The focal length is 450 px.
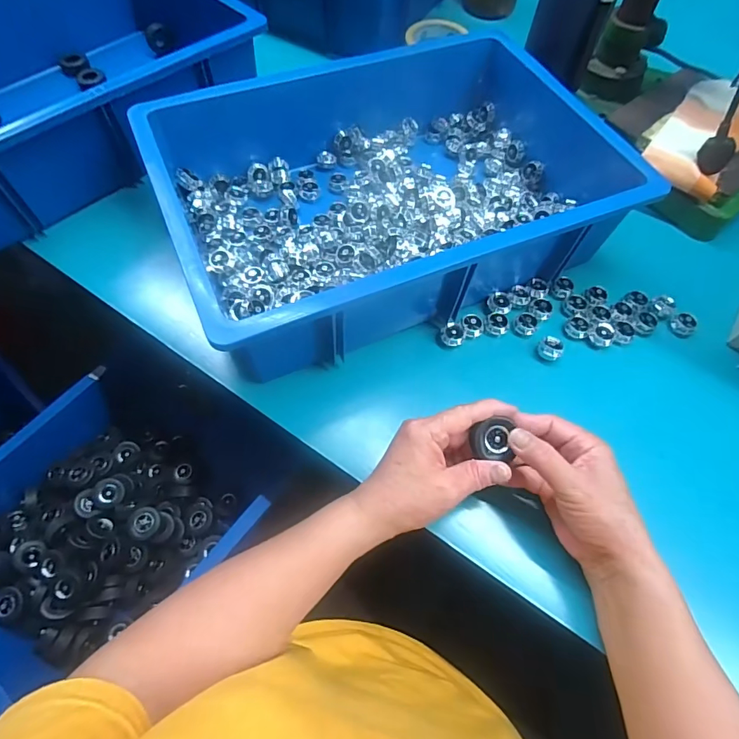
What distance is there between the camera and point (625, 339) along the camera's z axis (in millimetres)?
466

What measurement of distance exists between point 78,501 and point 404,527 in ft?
1.491

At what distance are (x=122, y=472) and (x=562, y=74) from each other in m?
0.764

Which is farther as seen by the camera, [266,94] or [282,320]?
[266,94]

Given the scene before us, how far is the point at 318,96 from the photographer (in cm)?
56.9

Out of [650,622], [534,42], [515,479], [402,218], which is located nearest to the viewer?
[650,622]

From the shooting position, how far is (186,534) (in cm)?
57.3

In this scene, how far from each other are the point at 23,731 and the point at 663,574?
38.1 cm

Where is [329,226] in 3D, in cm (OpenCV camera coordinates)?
(-4.5, -16.0, 50.4)

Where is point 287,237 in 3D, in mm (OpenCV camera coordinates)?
(-89, -143, 489)

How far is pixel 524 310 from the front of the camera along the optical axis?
0.476m

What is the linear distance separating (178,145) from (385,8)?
0.397m

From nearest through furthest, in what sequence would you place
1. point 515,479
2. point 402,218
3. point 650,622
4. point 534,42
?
point 650,622, point 515,479, point 402,218, point 534,42

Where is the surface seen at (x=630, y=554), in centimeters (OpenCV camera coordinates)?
(17.7, 12.6, 30.5)

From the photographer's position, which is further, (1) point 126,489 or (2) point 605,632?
(1) point 126,489

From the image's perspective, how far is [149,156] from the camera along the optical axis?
0.420m

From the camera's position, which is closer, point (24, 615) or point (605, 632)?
point (605, 632)

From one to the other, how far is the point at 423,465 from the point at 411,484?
0.016 meters

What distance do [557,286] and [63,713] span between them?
0.525 m

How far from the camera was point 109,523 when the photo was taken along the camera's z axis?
22.13 inches

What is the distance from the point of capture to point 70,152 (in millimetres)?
482

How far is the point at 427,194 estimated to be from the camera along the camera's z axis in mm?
516

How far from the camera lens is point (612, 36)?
2.022 feet
